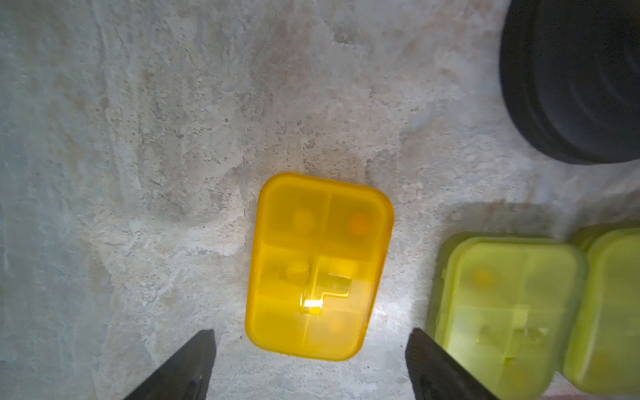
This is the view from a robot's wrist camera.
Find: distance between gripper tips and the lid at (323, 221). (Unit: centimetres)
4.9 centimetres
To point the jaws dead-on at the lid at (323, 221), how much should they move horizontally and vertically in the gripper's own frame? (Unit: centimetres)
right 0.6 centimetres, then up 3.1 centimetres
